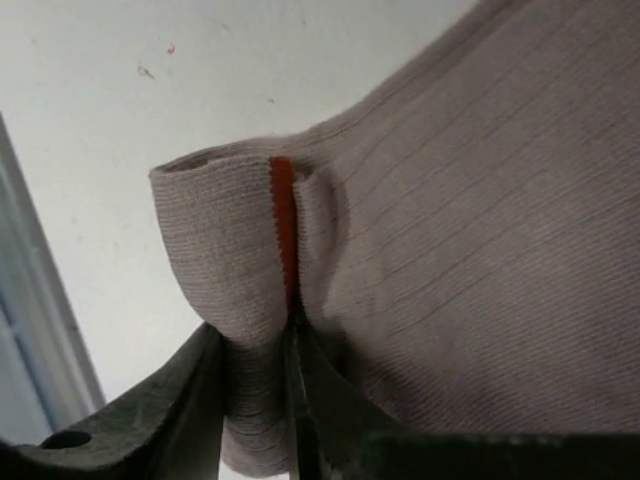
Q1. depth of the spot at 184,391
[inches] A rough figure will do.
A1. Somewhere near 4 inches.

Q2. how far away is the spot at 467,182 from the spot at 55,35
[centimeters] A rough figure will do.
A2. Around 15 centimeters.

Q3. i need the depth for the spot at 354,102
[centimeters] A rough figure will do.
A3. It's roughly 12 centimeters from the lens.

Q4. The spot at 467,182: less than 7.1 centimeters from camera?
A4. No.

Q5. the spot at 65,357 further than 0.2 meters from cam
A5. Yes.

